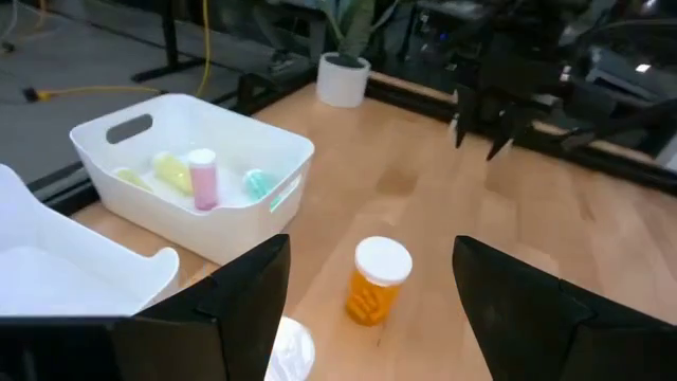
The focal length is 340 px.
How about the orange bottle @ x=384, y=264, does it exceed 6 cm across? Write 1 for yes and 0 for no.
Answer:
0
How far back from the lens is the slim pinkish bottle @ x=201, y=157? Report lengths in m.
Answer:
It's about 0.326 m away.
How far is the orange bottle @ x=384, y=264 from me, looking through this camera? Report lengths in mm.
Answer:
257 mm or so.
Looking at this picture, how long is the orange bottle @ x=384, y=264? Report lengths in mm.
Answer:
Probably 75 mm.
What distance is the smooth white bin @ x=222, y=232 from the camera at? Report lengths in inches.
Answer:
The smooth white bin @ x=222, y=232 sits about 11.0 in away.
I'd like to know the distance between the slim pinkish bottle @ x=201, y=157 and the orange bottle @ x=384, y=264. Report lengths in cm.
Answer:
Roughly 20.0 cm in a straight line.
